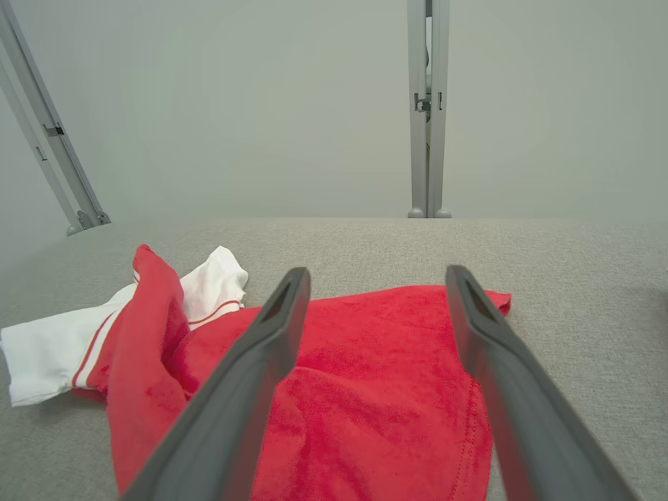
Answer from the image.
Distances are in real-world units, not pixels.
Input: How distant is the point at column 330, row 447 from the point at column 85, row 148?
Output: I'd say 114.8 cm.
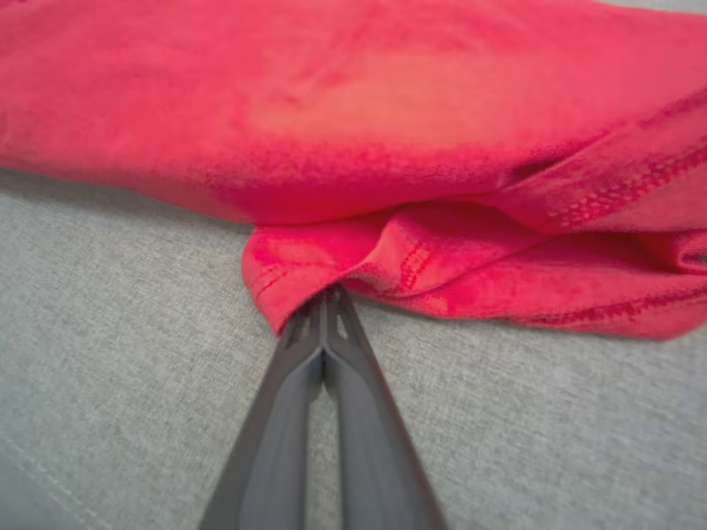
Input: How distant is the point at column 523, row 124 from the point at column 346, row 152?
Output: I'd say 4.4 cm.
